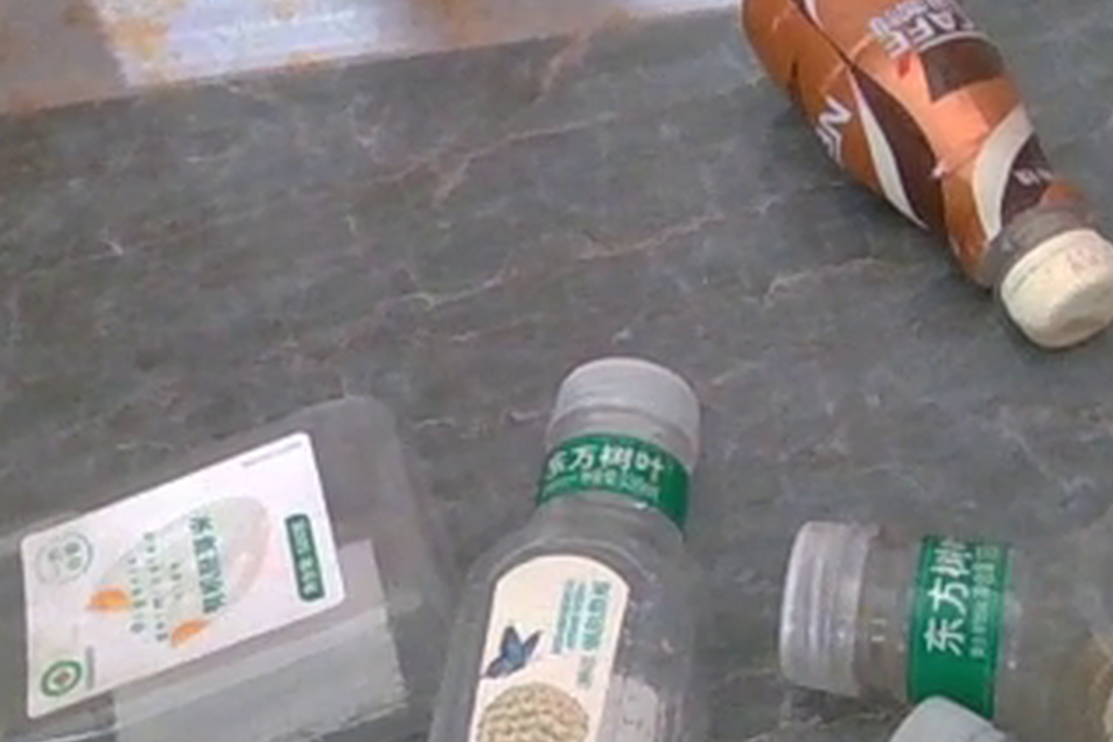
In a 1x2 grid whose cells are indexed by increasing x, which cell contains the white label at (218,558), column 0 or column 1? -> Column 0
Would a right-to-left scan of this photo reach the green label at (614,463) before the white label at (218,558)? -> Yes
